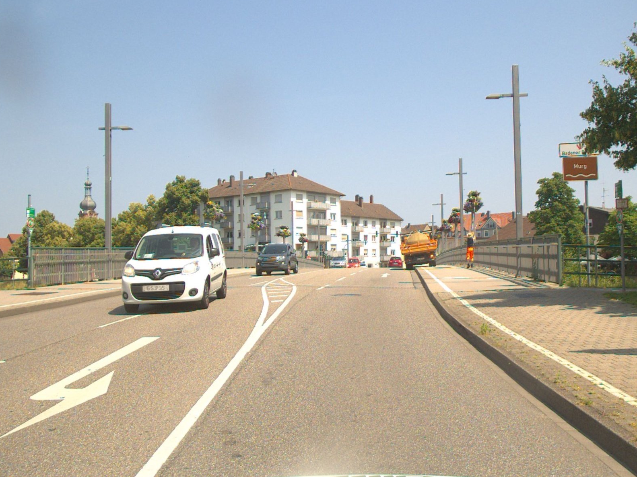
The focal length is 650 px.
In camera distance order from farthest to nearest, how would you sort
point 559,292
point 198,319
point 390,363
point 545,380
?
point 559,292 > point 198,319 > point 390,363 > point 545,380

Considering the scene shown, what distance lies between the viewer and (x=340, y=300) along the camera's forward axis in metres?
15.5

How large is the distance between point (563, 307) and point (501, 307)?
1.14 m

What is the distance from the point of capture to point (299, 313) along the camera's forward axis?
506 inches

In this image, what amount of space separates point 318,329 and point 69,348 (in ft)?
12.1

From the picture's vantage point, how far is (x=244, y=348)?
8.71 m

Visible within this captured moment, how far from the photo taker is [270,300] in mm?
15570

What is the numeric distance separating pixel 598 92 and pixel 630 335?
6.86 metres

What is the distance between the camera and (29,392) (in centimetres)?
640

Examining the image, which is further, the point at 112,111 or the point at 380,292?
the point at 112,111

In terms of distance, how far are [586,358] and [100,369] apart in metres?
5.51

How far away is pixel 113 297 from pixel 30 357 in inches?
430

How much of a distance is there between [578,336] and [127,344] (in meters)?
6.20

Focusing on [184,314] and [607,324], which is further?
[184,314]

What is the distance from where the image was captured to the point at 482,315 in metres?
11.3

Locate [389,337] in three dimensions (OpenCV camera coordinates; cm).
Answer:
(107, 143, 976)

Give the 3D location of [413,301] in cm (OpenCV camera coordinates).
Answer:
(222, 141, 1508)

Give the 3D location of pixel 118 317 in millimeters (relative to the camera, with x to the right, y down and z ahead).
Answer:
(-3930, 1484, 12987)

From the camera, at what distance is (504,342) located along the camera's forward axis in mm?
8381

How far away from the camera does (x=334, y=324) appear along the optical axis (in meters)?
11.2

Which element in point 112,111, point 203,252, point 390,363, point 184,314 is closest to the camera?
point 390,363

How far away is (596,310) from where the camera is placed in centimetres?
1090

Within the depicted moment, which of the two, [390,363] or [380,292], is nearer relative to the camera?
[390,363]
